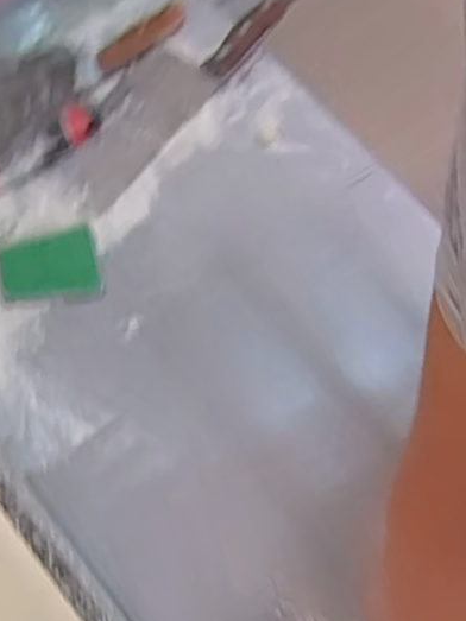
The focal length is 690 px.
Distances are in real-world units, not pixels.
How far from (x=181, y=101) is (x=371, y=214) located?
248 millimetres

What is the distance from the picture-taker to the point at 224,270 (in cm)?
70.0

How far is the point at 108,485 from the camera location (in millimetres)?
583

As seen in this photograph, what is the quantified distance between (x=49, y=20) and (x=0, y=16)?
0.247ft

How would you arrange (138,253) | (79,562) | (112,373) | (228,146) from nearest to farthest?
1. (79,562)
2. (112,373)
3. (138,253)
4. (228,146)

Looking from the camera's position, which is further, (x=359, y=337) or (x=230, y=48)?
(x=230, y=48)

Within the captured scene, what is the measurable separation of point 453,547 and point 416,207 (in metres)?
0.465

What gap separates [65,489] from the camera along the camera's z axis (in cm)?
58.5

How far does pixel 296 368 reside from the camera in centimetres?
63.7

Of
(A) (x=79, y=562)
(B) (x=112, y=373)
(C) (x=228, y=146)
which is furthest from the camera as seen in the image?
(C) (x=228, y=146)

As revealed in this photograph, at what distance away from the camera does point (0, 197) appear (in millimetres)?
743

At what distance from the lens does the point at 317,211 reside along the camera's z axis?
0.729 m

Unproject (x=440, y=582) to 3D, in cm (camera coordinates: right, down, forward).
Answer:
(10.0, 13.0, 31.0)

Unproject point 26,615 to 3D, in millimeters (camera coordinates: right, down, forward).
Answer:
(-167, 244, 513)

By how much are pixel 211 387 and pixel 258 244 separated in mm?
164

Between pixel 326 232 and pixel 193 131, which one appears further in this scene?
pixel 193 131

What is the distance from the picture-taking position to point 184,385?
63.1 cm

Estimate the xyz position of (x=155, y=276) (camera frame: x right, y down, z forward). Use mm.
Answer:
(-75, -27, 691)

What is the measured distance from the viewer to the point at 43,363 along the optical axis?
2.110 ft

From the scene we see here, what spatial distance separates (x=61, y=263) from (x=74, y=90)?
0.221 m

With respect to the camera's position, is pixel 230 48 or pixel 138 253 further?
pixel 230 48

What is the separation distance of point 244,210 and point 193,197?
2.14 inches

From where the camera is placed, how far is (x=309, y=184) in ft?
2.451
